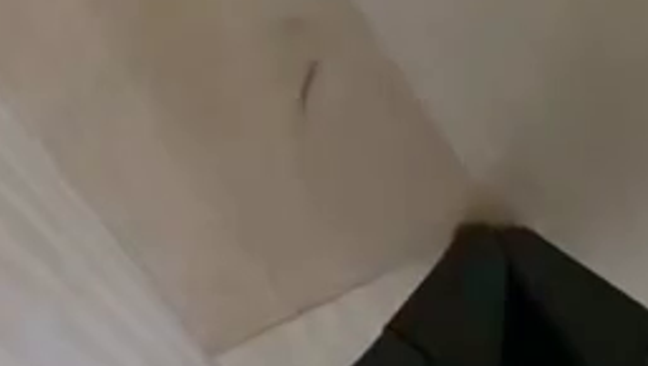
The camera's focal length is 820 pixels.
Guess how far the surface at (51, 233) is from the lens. The surface at (51, 233) sits 3.8 in from the camera.
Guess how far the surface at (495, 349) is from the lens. The surface at (495, 349) sits 2.8 in from the camera.
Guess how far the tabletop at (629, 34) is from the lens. The tabletop at (629, 34) sits 3.0 in from the camera.
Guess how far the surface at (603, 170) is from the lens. The surface at (603, 170) sits 3.3 in from the camera.
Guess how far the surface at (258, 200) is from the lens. The surface at (258, 200) sits 3.6 in from the camera.
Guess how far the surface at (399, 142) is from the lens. The surface at (399, 142) sits 3.4 in from the camera.
